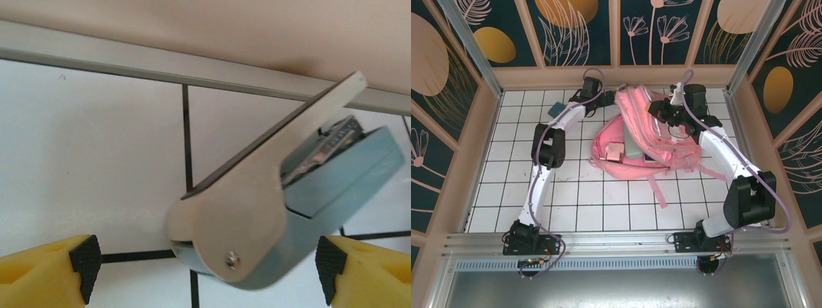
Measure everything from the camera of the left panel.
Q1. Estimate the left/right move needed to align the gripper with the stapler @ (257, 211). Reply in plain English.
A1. Estimate: 1.9 centimeters right.

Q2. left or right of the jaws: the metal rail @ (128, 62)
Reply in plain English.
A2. Left, no doubt.

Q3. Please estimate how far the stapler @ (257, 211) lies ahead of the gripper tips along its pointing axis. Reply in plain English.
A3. About 1.2 centimeters.

